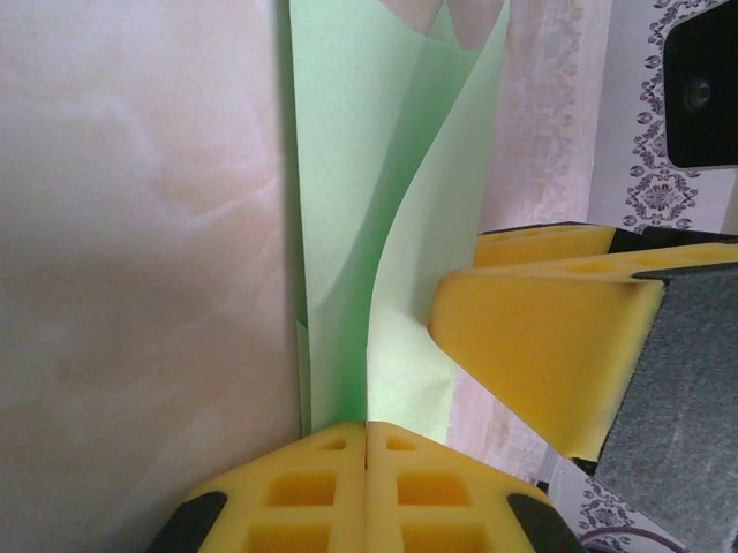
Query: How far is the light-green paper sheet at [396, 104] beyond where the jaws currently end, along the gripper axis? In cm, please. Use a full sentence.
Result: The gripper's remaining advance to be level with the light-green paper sheet at [396, 104] is 3.5 cm.
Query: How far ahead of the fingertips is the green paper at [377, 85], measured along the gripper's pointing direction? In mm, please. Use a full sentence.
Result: Ignoring sideways offset, the green paper at [377, 85] is ahead of the fingertips along the gripper's pointing direction by 30 mm.
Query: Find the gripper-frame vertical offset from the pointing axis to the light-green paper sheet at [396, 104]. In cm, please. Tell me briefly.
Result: It's 6.3 cm up in the gripper's frame.
